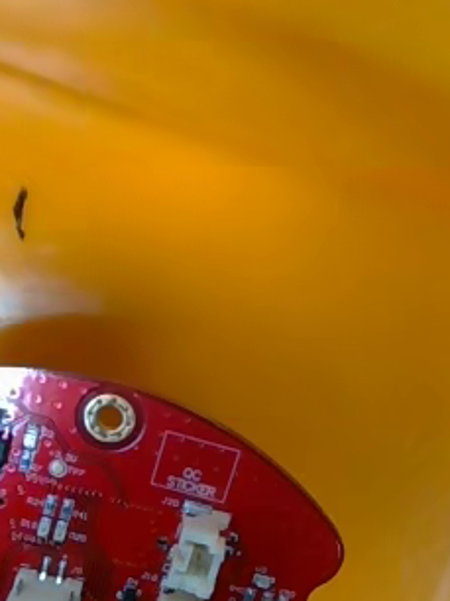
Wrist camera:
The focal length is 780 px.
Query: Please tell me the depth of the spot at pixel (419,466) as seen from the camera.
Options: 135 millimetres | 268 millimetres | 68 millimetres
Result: 135 millimetres
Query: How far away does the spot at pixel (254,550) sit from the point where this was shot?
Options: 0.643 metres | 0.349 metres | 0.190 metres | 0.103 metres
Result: 0.103 metres
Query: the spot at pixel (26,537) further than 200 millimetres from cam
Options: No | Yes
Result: No
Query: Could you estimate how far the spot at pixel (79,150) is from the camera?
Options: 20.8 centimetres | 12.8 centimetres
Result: 12.8 centimetres
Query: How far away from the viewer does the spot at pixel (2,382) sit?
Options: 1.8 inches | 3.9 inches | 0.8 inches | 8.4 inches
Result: 3.9 inches
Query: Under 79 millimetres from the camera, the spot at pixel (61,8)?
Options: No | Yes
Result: No
